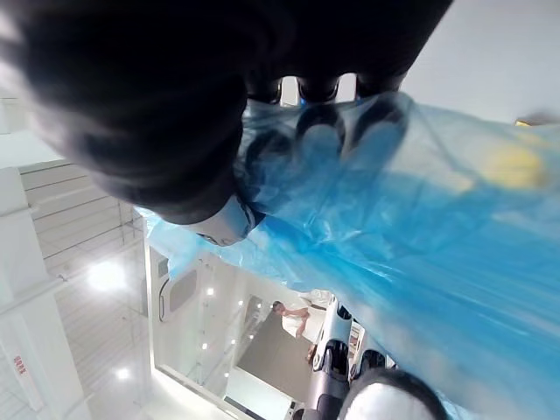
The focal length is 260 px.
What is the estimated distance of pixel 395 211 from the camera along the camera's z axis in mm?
84

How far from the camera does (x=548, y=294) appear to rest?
0.244 feet

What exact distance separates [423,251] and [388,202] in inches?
0.75

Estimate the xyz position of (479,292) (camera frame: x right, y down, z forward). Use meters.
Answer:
(0.063, 0.022, 0.081)

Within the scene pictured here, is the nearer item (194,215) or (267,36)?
(267,36)

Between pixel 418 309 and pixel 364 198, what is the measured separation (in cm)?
4.2

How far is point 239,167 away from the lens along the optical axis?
0.297 feet

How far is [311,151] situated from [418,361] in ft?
0.271

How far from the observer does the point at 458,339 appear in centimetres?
8.5

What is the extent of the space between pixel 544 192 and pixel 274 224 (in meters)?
0.086

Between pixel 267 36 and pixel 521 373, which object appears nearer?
pixel 267 36

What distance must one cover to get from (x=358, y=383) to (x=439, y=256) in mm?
104

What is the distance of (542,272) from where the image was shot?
0.075m

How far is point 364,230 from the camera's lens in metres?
0.086

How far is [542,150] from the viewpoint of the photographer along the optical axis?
0.085 m

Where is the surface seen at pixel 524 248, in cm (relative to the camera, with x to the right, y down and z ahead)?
(7.4, 0.9, 7.7)

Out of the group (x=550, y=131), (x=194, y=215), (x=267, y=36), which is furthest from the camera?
(x=550, y=131)

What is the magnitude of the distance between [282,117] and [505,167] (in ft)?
0.244

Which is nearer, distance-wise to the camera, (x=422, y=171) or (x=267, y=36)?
(x=267, y=36)

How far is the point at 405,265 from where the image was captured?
0.086 meters

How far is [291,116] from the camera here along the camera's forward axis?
0.096 m

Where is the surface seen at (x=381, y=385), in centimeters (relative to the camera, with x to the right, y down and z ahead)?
(5.5, 8.4, 13.4)

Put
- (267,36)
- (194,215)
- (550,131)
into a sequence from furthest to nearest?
(550,131) > (194,215) > (267,36)
